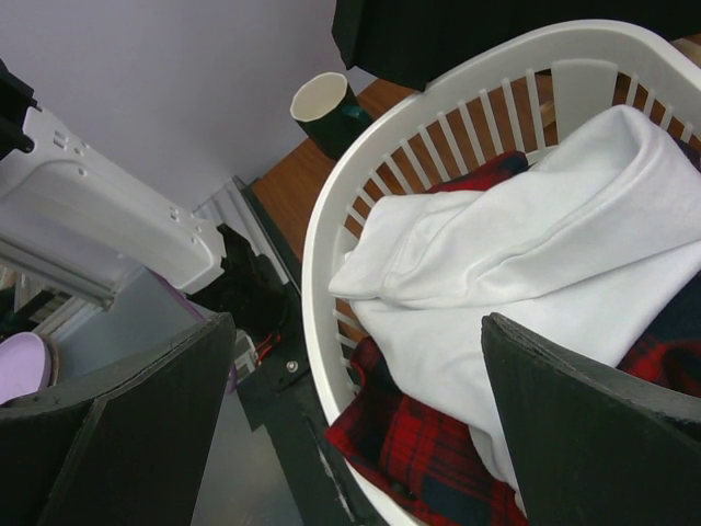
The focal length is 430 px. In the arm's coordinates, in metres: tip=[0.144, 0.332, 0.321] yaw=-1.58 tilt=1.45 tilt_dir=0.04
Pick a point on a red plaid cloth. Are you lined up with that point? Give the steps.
Red plaid cloth: at (438, 460)
Where the gripper would land if lowered straight down: (441, 399)
Error right in the image ≈ -0.012 m
Error up in the image ≈ -0.027 m
Image right, in the arm's axes = (cos(yaw), sin(yaw)) = (cos(-1.58), sin(-1.58)) = (-0.009, -1.000)
Image up, in the arm's axes = (-sin(yaw), cos(yaw)) = (1.000, -0.009)
Move = error right × image right + error up × image up = -0.012 × (-0.009, -1.000) + (-0.027) × (1.000, -0.009) = (-0.027, 0.012) m
Goal = tip + move = (0.144, 0.332) + (-0.027, 0.012) = (0.117, 0.344) m
Distance to move = √((-0.027)² + 0.012²) = 0.030 m
Lined up (within 0.02 m)? 0.030 ≥ 0.02, so no
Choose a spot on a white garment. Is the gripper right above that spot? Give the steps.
White garment: at (515, 252)
Where the gripper would land if lowered straight down: (441, 399)
Error right in the image ≈ 0.053 m
Error up in the image ≈ 0.086 m
Image right, in the arm's axes = (cos(yaw), sin(yaw)) = (cos(-1.58), sin(-1.58)) = (-0.009, -1.000)
Image up, in the arm's axes = (-sin(yaw), cos(yaw)) = (1.000, -0.009)
Move = error right × image right + error up × image up = 0.053 × (-0.009, -1.000) + 0.086 × (1.000, -0.009) = (0.086, -0.054) m
Goal = tip + move = (0.144, 0.332) + (0.086, -0.054) = (0.230, 0.278) m
Distance to move = √(0.086² + (-0.054)²) = 0.102 m
Lined up (within 0.02 m)? 0.102 ≥ 0.02, so no
